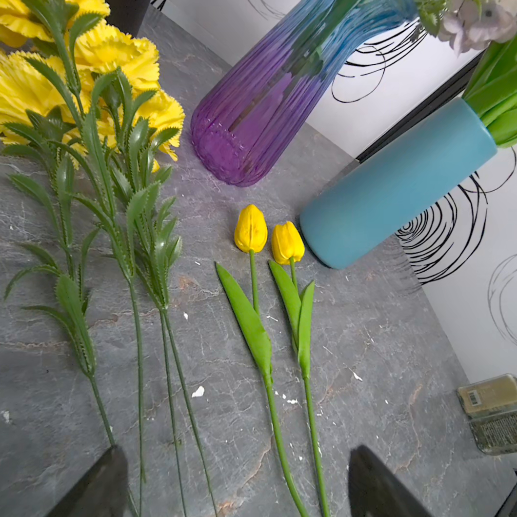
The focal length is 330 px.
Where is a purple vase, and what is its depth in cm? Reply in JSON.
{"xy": [250, 113], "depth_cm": 32.8}
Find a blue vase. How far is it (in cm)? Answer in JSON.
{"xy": [443, 150], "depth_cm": 33.9}
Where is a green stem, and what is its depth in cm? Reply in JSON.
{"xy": [277, 427], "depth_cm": 25.4}
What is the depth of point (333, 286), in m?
0.445
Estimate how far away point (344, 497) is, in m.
0.276
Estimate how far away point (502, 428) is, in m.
0.495
